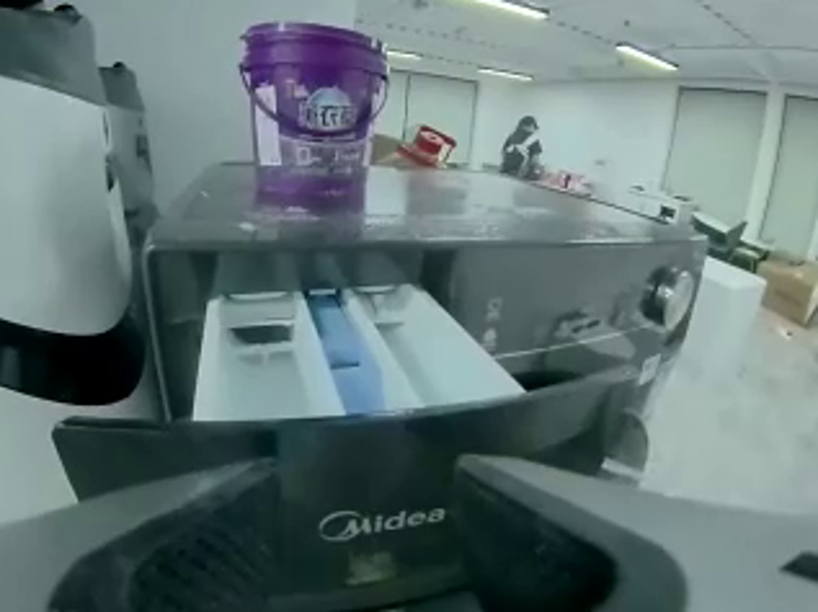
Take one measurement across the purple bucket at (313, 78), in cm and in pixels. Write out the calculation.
Actual size ≈ 13.8 cm
Opposite edges: (251, 116), (375, 116)
Size in the image = 375 - 251 = 124 px
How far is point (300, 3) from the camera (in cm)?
147.1
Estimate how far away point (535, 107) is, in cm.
600.2
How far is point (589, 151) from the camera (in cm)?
569.4
